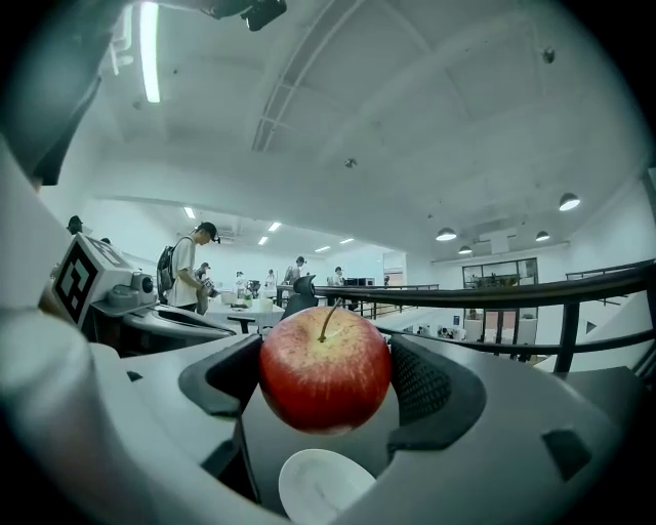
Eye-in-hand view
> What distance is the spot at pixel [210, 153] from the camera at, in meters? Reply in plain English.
The spot at pixel [210, 153] lies at roughly 1.89m from the camera.
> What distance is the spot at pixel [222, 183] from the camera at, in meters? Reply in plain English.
The spot at pixel [222, 183] lies at roughly 2.05m from the camera.
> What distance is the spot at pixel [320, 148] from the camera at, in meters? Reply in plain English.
The spot at pixel [320, 148] lies at roughly 2.49m from the camera.
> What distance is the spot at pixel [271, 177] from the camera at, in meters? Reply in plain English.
The spot at pixel [271, 177] lies at roughly 2.48m from the camera.
